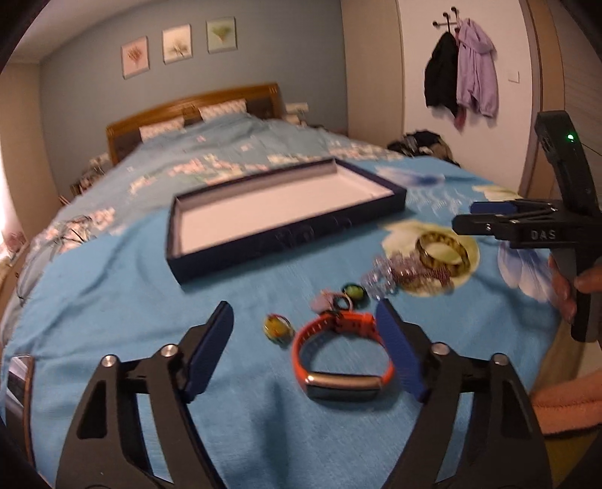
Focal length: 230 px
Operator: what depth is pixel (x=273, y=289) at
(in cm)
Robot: Estimated at 18.9 centimeters.
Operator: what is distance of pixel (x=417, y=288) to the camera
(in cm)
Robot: Roughly 17.7 centimeters.
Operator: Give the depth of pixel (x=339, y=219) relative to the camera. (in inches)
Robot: 9.8 inches, roughly.
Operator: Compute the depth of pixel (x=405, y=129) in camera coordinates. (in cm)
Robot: Approximately 178.0 centimeters.
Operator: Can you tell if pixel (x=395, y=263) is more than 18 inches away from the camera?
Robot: No
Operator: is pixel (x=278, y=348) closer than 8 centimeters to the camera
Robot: No
